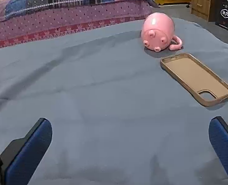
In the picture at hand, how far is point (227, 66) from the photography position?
1.152ft

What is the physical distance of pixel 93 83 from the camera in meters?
0.341

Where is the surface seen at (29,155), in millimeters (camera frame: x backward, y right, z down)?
(-86, -42, 33)

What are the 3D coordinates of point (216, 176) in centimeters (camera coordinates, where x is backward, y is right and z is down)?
(-18.5, 11.5, 10.3)

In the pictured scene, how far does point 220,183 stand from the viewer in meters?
0.179

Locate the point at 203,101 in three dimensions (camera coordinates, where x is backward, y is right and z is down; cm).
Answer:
(-27.5, 13.7, 1.6)

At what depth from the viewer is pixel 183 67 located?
35.7 cm

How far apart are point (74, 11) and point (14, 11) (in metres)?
0.414

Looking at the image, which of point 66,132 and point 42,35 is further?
point 42,35

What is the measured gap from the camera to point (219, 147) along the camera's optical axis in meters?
0.093

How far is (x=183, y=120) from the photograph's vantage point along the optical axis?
0.852 feet

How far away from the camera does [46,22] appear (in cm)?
114.1

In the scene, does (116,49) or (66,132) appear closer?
(66,132)

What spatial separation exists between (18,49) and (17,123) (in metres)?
0.274

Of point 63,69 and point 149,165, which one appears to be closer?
point 149,165

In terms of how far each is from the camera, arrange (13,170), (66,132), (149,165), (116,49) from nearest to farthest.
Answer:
(13,170) < (149,165) < (66,132) < (116,49)

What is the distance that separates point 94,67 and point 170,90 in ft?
0.515

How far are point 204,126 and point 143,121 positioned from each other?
0.086m

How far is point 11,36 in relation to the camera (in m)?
1.127

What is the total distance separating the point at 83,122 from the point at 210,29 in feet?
6.598

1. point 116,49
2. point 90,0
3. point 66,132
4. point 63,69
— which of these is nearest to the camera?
point 66,132

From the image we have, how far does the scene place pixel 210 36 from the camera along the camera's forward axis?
0.467 meters

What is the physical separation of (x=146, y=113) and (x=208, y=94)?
11.2 cm
